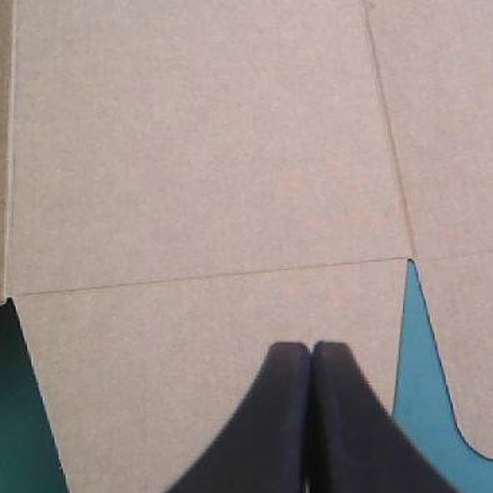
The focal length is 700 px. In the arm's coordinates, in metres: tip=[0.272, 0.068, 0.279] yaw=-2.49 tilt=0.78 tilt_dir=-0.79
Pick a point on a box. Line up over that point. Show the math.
Box: at (219, 155)
Spot straight below the gripper: (353, 466)
Error right in the picture: about -0.064 m
Error up in the picture: about 0.143 m
Picture right, in the arm's axes = (cos(yaw), sin(yaw)) = (cos(-2.49), sin(-2.49)) = (-0.795, -0.606)
Picture up, in the arm's axes = (-sin(yaw), cos(yaw)) = (0.606, -0.795)
Move = error right * picture right + error up * picture up = -0.064 * (-0.795, -0.606) + 0.143 * (0.606, -0.795) = (0.138, -0.075) m
Goal = tip + move = (0.272, 0.068) + (0.138, -0.075) = (0.410, -0.007) m
Distance to move = sqrt(0.138^2 + (-0.075)^2) = 0.157 m
Already lined up (within 0.02 m)? 0.157 >= 0.02, so no
